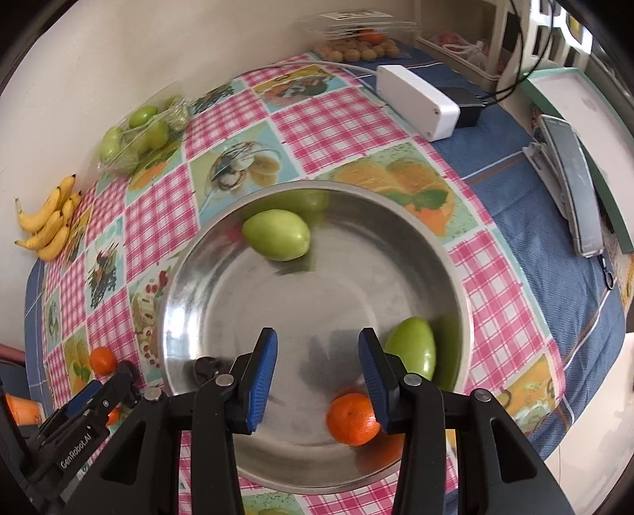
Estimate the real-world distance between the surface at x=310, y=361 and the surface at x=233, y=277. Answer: 9.6 cm.
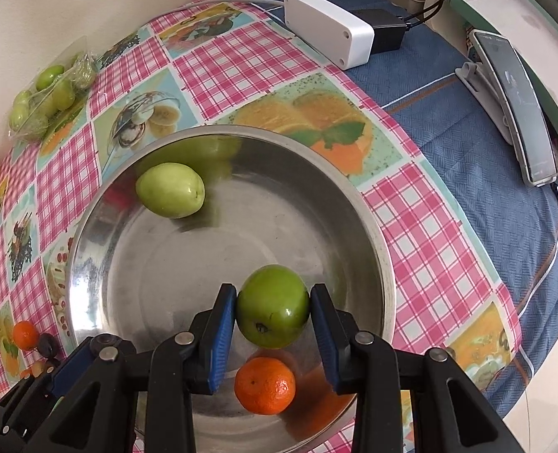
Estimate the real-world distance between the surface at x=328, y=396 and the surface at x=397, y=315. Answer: 6.8 cm.
